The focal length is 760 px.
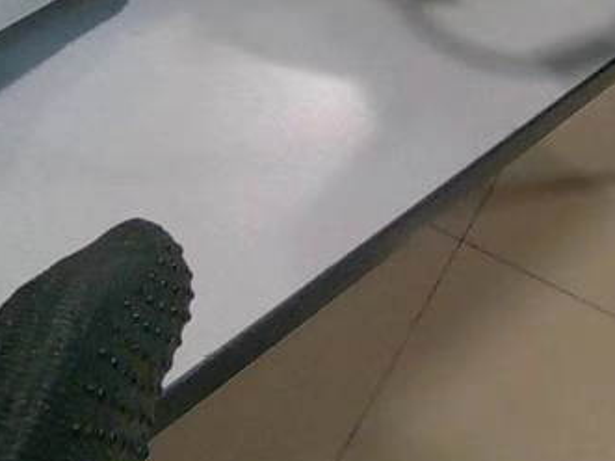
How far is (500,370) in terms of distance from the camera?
2.939 feet

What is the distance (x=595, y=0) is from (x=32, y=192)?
194 mm

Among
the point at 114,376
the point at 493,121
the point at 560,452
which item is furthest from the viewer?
the point at 560,452

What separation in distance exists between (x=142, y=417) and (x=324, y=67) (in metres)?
0.154

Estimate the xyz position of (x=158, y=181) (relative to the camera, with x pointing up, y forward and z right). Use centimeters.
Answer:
(1.2, 19.0, -3.7)

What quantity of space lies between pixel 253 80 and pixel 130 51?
0.036m

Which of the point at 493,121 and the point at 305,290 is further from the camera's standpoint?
the point at 493,121

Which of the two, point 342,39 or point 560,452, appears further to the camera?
point 560,452

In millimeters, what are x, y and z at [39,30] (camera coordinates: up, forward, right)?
(56, 215, -75)

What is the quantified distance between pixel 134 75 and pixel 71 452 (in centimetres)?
15.7

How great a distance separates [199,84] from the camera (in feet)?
0.693

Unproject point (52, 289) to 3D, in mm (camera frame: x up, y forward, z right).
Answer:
(-6, 79, -26)

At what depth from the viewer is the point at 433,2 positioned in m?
0.244

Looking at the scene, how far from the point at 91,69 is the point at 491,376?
76.8 cm

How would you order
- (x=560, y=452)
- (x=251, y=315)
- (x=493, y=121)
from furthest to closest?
1. (x=560, y=452)
2. (x=493, y=121)
3. (x=251, y=315)

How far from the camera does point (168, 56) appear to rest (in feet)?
0.710

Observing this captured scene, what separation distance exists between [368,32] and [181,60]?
5.9 centimetres

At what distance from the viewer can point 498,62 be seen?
23.0cm

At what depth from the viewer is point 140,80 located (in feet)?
0.687

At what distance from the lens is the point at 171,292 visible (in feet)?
0.315

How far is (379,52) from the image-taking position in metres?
0.227

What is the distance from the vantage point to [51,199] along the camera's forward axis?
0.183 meters

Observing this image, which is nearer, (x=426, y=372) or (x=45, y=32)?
(x=45, y=32)
